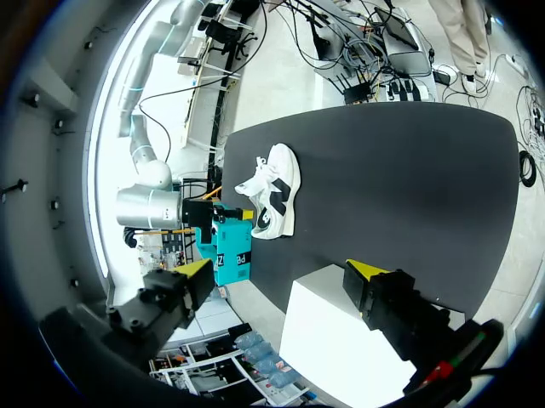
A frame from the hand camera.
how far is point (280, 130) from the shoe at (274, 191) in real life
Roughly is fine. Tell me briefly. Answer: About 23 cm, straight-line.
Of the shoe at (274, 191) and point (398, 217), which lies nearer to the camera? Tell me briefly. Answer: Point (398, 217), by the look of it.
Checking: how far is point (343, 163) from my camera right now? Roughly is fine. Tell me briefly. Answer: Maybe 40 cm.
Report the point-to-point distance between point (215, 187) and point (355, 251). Roughly is fine. Tell me briefly. Answer: Looks like 317 cm.
Tell me how much more distant point (280, 130) is than point (355, 251). Roughly is fine. Tell me briefly. Answer: Looks like 21 cm.
Less than 400 cm between the lens and point (203, 100)? Answer: yes
